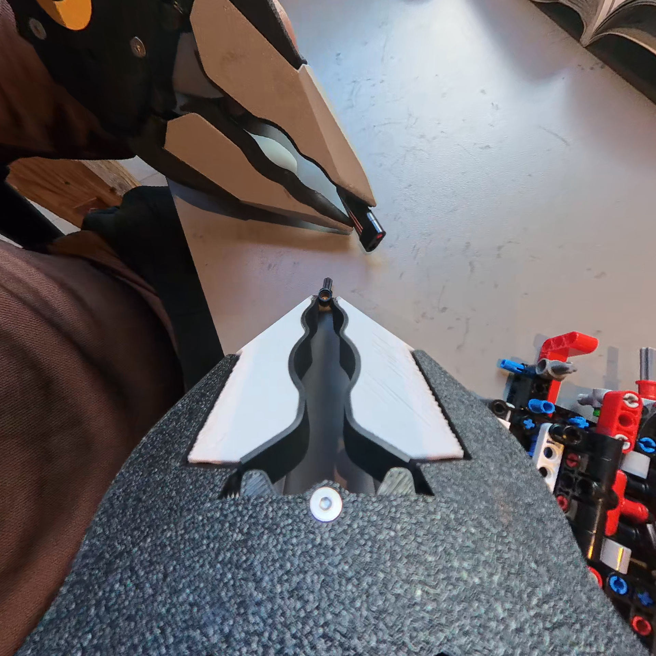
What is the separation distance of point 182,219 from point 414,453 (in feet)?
0.623

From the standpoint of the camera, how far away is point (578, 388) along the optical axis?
13.1 cm

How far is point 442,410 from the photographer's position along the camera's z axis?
75 mm

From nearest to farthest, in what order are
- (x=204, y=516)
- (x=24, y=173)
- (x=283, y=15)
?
1. (x=204, y=516)
2. (x=283, y=15)
3. (x=24, y=173)

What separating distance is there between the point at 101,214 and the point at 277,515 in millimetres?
417

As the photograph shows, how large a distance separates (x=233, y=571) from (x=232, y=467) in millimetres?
21

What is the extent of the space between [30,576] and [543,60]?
408mm

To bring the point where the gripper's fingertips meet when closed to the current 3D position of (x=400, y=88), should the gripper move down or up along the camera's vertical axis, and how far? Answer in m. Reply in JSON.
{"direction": "up", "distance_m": 0.146}

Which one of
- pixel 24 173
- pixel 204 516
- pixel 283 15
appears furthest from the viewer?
pixel 24 173

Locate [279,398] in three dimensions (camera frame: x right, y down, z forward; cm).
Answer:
(-1.4, 2.0, 7.8)

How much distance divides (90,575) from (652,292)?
0.752 ft

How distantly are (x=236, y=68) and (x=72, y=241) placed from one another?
29.2 cm

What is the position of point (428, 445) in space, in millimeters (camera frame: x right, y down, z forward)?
(24, 28, 67)

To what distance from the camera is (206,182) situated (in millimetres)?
144

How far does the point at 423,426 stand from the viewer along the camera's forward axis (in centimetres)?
7.1

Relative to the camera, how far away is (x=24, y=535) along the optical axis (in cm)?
13.3

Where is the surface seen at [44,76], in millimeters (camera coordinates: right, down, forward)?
(-189, -167, 183)

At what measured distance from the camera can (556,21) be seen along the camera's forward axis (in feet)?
0.597

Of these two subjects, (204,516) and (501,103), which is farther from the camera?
(501,103)

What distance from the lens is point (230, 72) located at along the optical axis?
110 mm

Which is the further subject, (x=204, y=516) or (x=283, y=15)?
(x=283, y=15)

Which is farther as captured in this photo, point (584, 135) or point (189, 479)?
point (584, 135)

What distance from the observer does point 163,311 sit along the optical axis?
0.842ft

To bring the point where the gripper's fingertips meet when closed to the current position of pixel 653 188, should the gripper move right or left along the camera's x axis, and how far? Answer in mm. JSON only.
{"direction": "right", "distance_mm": 177}

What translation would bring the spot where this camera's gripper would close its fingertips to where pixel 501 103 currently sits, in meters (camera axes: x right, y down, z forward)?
(0.109, -0.127, 0.020)

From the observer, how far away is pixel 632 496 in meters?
0.101

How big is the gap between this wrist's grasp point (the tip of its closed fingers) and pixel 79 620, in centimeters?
13.1
